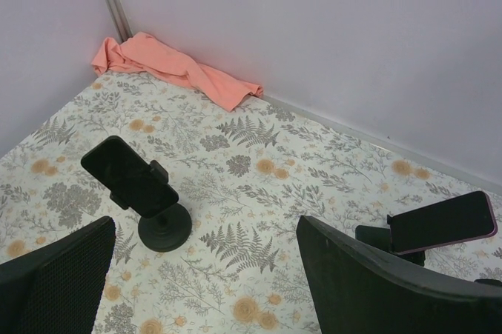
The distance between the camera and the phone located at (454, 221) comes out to 46.4 cm.
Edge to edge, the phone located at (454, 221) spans 6.7 cm.
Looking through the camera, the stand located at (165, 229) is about 65.3 cm away.
